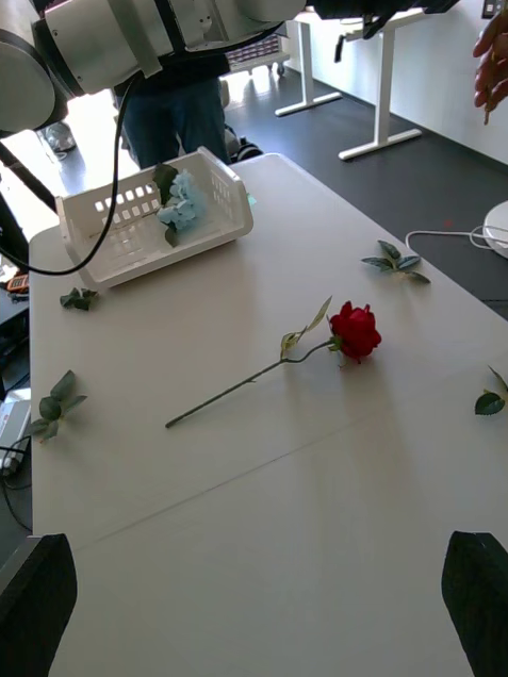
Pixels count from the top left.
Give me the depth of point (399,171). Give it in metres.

about 2.550 m

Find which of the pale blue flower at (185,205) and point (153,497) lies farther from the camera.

the pale blue flower at (185,205)

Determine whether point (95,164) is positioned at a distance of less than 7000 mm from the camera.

yep

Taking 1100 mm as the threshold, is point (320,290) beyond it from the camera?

nope

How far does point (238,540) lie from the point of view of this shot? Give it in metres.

about 0.477 m

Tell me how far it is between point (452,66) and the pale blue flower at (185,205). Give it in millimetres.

about 2376 mm

